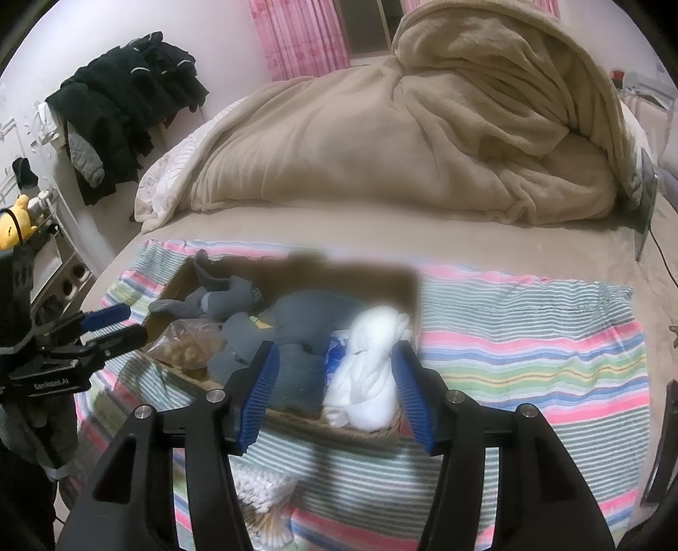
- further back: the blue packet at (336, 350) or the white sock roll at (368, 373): blue packet
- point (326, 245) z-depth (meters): 0.39
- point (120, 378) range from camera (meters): 0.22
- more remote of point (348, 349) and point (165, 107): point (165, 107)
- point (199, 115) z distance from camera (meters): 1.52
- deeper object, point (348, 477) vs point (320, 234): point (320, 234)
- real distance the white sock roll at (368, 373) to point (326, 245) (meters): 0.26
